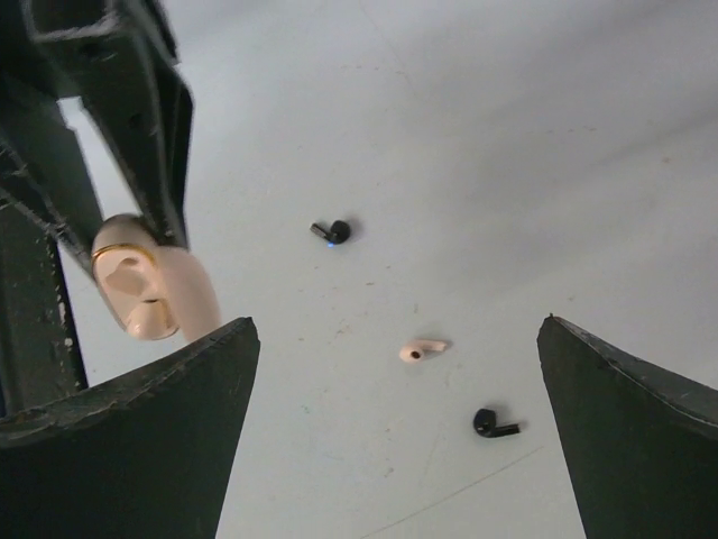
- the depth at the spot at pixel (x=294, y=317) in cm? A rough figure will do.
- It's roughly 35 centimetres from the lens.
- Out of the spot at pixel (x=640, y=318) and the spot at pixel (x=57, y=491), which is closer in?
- The spot at pixel (x=57, y=491), it seems.
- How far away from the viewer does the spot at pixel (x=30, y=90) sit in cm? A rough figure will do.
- 18 centimetres or so.
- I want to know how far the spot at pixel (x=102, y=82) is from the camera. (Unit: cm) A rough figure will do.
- The spot at pixel (x=102, y=82) sits about 14 centimetres away.
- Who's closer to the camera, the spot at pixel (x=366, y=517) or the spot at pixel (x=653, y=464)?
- The spot at pixel (x=653, y=464) is in front.
